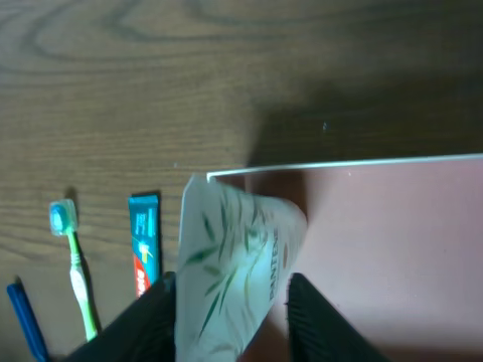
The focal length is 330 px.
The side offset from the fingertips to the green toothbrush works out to 173mm to the left.
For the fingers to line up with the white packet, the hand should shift 3mm to the right.
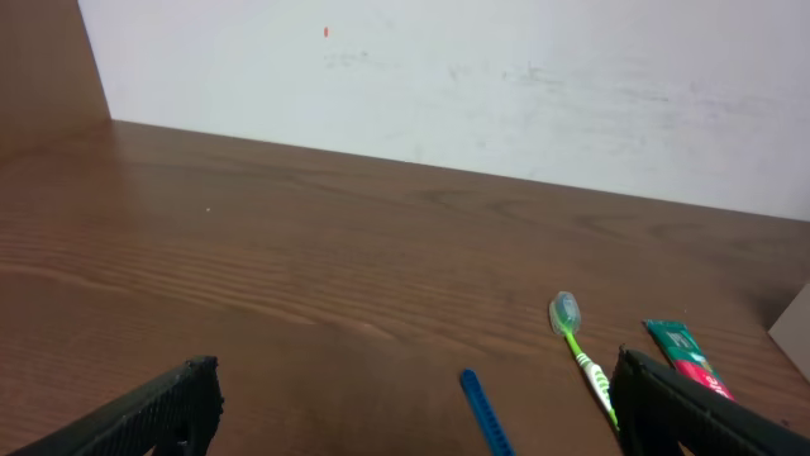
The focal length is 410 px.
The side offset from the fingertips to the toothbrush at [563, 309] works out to 130mm to the right.
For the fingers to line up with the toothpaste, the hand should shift 221mm to the right.
